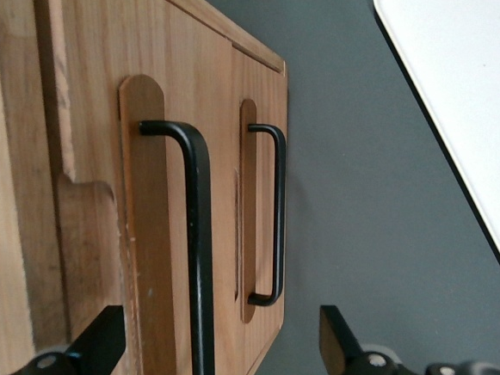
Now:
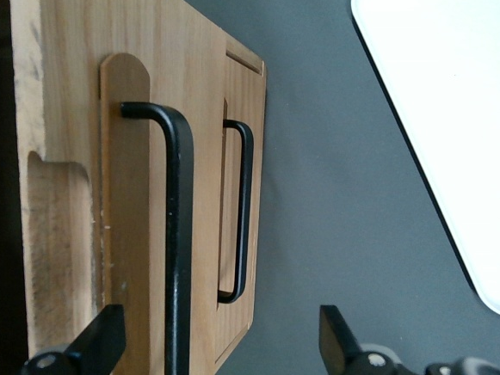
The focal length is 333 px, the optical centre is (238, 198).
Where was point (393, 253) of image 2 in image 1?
[425, 247]
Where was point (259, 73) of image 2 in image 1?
[281, 73]
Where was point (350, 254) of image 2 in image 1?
[381, 250]
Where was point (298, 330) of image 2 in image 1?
hidden
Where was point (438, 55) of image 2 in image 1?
[466, 46]
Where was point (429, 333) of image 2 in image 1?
[465, 326]
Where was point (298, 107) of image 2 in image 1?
[321, 106]
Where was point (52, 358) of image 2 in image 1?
on the gripper
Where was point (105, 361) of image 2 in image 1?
on the gripper
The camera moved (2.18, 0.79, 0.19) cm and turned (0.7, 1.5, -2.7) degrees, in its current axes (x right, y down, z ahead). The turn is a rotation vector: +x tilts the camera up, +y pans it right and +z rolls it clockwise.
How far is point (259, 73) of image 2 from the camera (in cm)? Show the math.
Same point in image 1: (281, 73)
Lens distortion: small
With the camera's turn undone = (281, 73) rotated by (-0.7, -1.5, 2.7) degrees = (278, 80)
Parallax in x = 278 - 259 = 19 px
Pixels from centre = 278 - 238 = 40 px
Depth = (focal length * move right - pixels from centre * move ahead) / parallax = (333 * 2.18 - 40 * 0.19) / 19 = (725.94 - 7.6) / 19 = 718.34 / 19 = 37.8 cm
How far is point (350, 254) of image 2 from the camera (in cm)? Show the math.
Same point in image 1: (381, 250)
Lens distortion: small
With the camera's turn undone = (381, 250) rotated by (-0.7, -1.5, 2.7) degrees = (368, 260)
Parallax in x = 368 - 350 = 18 px
Pixels from centre = 368 - 238 = 130 px
Depth = (focal length * move right - pixels from centre * move ahead) / parallax = (333 * 2.18 - 130 * 0.19) / 18 = (725.94 - 24.7) / 18 = 701.24 / 18 = 39.0 cm
